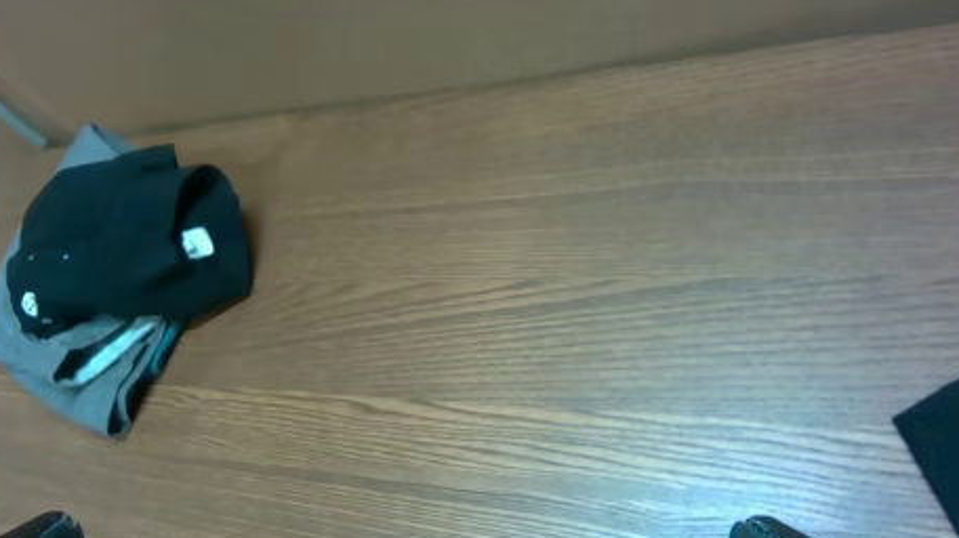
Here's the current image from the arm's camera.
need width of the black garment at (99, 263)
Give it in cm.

around 23.6 centimetres

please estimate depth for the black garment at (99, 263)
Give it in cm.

around 69.7 centimetres

